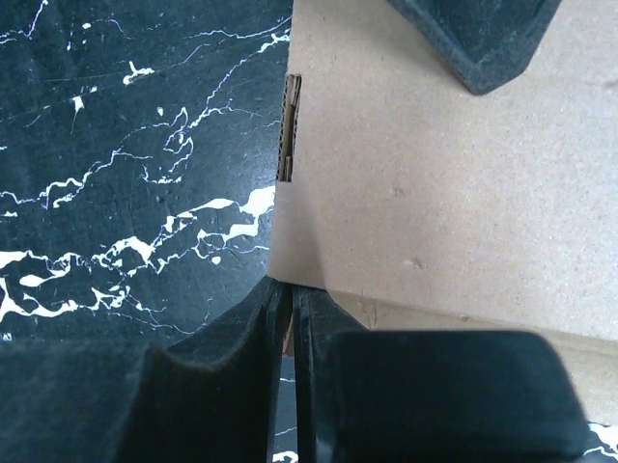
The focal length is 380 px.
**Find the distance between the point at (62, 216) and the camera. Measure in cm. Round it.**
19 cm

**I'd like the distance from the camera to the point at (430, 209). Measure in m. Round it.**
0.11 m

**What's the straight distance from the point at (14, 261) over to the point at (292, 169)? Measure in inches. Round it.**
7 in

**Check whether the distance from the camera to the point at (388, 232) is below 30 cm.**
yep

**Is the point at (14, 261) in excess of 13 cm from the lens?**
yep

